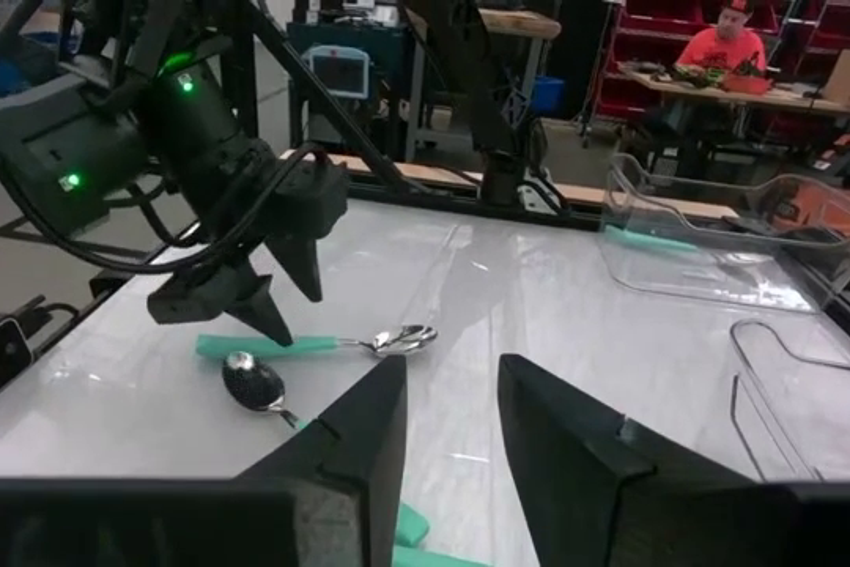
### Distance from the jaw tips to the teal-green handle at (216,347) along the approach axis? In centimeters, please.
The gripper's remaining advance to be level with the teal-green handle at (216,347) is 26.2 centimetres.

### The gripper needs to line up with the teal-green handle at (216,347); what side-to-side move does that take? In centimeters, please.
Centering the tool tip on the teal-green handle at (216,347) calls for a sideways translation of 15.8 centimetres left.

